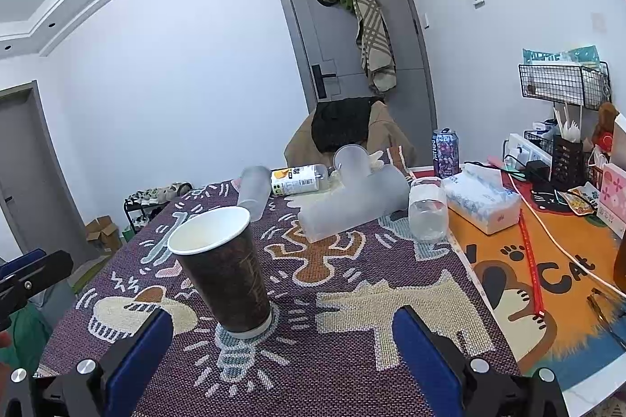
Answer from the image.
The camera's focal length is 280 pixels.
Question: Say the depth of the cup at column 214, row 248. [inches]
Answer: Approximately 9.2 in

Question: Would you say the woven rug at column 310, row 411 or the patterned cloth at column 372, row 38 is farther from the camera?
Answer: The patterned cloth

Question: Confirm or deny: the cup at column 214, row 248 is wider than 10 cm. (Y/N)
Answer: N

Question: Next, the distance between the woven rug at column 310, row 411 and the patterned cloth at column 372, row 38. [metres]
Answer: Approximately 1.810 m

